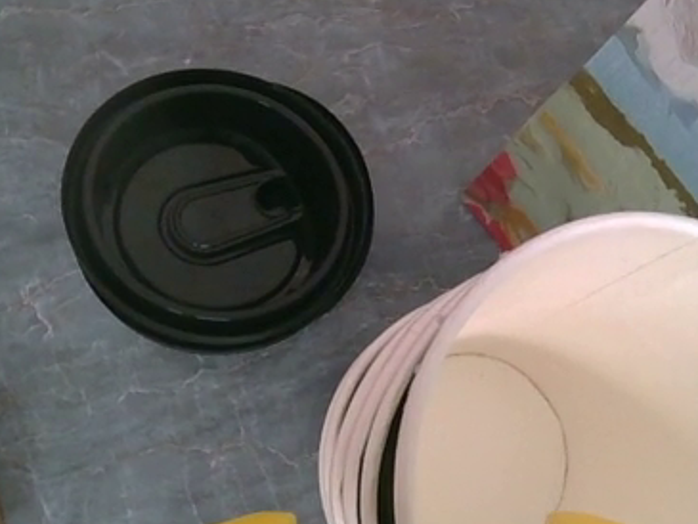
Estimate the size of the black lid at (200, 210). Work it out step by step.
Actual size: about 9.2 cm
Opposite edges: (64, 210), (371, 210)
Apparent size = 371 - 64 = 307 px
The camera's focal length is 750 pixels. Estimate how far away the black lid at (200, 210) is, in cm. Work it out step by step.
Depth = focal length * actual size / apparent size = 750 * 9.2 / 307 = 22.5 cm
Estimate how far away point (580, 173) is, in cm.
24.1
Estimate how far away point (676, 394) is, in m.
0.171
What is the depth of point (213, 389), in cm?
28.9
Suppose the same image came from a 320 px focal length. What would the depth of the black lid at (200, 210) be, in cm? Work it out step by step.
Depth = focal length * actual size / apparent size = 320 * 9.2 / 307 = 9.6 cm
